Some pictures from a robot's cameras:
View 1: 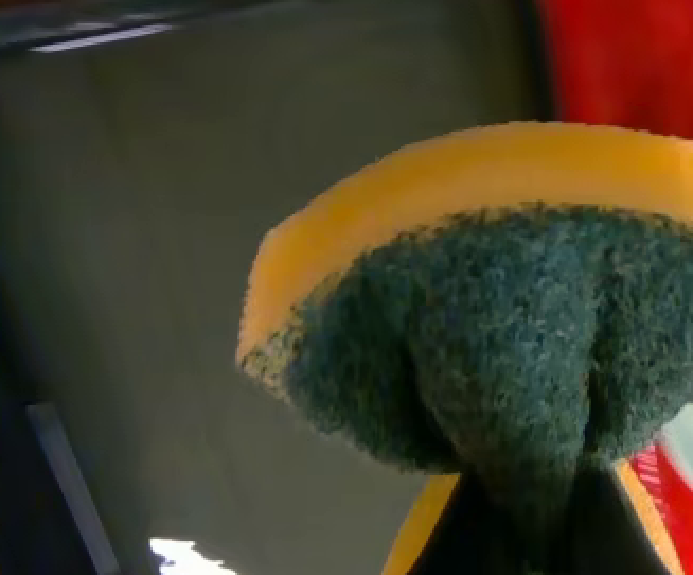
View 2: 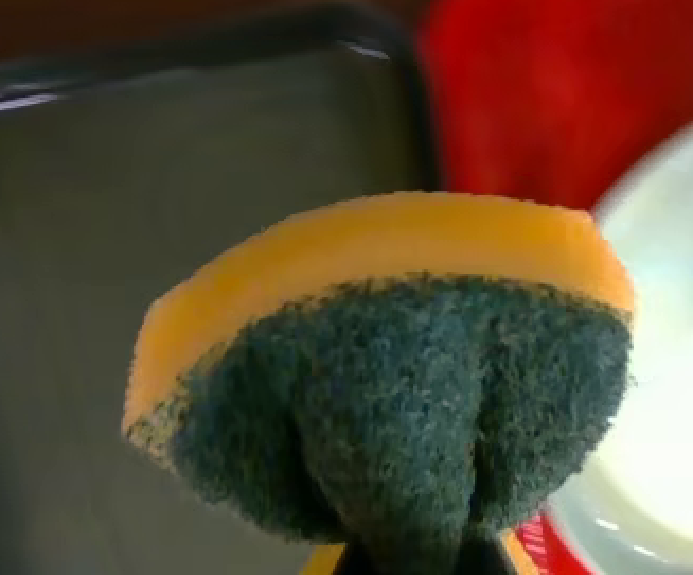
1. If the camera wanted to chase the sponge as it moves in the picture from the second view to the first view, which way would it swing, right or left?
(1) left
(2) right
2
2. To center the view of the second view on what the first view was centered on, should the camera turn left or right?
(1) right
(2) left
2
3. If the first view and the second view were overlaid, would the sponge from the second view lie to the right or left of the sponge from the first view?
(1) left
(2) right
1
